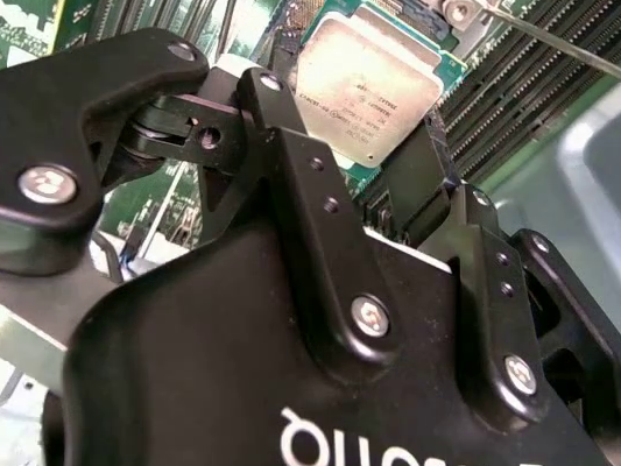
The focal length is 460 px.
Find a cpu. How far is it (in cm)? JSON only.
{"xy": [365, 83], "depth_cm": 14.4}
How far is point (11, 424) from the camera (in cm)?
19.2
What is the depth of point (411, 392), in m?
0.07
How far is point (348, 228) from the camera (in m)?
0.08
